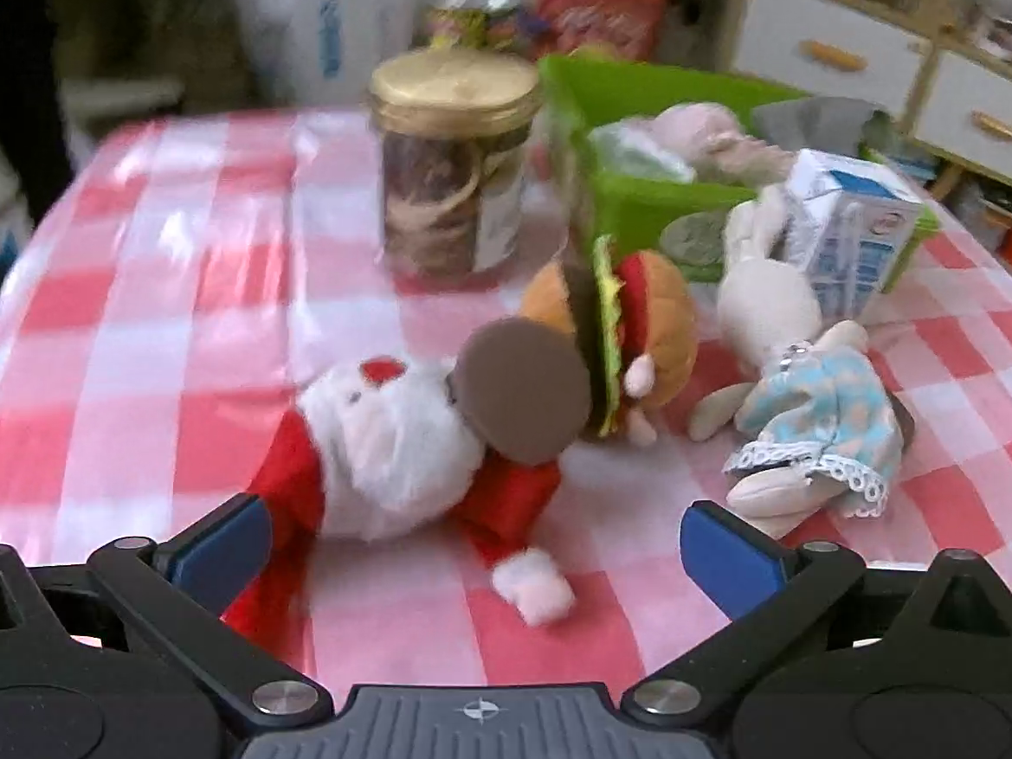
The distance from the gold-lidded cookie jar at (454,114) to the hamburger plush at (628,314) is 11.7 cm.
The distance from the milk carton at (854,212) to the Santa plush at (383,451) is 23.7 cm.
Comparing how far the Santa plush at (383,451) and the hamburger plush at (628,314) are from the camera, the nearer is the Santa plush.
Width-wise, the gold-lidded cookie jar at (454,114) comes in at 6.8 cm.
